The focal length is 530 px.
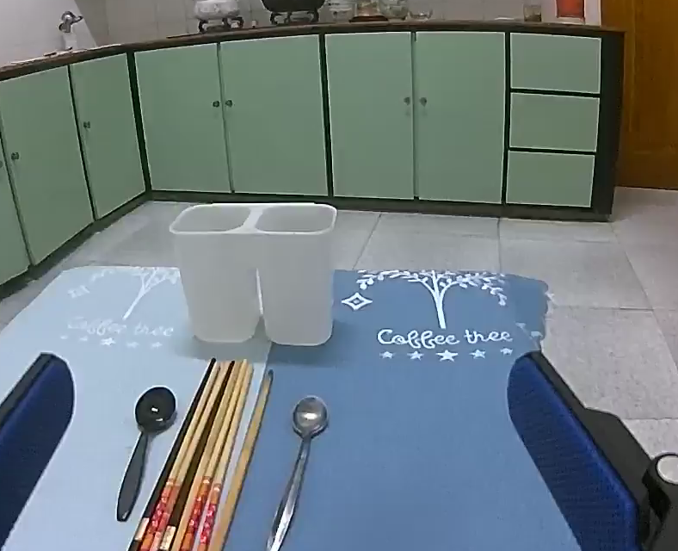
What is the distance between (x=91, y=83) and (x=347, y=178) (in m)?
1.166

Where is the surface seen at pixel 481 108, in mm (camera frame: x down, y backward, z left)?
(-628, -1907, -557)

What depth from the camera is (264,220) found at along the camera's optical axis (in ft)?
1.622

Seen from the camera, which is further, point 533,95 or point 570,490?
point 533,95

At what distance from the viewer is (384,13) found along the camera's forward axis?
6.333 feet

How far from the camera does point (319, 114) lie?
6.845ft

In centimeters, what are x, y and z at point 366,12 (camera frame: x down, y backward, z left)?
(-107.8, -199.2, -12.9)

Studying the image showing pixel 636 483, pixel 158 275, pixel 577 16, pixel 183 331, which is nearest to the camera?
pixel 636 483

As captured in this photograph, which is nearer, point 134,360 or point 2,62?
point 134,360

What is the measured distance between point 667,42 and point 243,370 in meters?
2.563

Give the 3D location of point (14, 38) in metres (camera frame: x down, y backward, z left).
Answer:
(-1.107, -1.990, 1.551)

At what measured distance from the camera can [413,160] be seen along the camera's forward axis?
2.080 meters

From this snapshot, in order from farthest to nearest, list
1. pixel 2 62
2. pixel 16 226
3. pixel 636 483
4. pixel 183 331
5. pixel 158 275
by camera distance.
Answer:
pixel 2 62, pixel 16 226, pixel 158 275, pixel 183 331, pixel 636 483

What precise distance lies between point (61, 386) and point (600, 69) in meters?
2.072

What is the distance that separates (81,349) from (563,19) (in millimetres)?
2051

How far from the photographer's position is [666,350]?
48.50 inches

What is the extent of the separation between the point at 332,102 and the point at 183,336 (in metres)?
1.705

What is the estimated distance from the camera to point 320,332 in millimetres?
508

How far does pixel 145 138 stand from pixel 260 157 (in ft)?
1.968

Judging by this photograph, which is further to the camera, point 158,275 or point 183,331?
point 158,275

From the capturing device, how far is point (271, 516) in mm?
331

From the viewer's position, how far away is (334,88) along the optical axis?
6.622 feet

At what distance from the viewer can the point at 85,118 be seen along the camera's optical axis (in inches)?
75.92
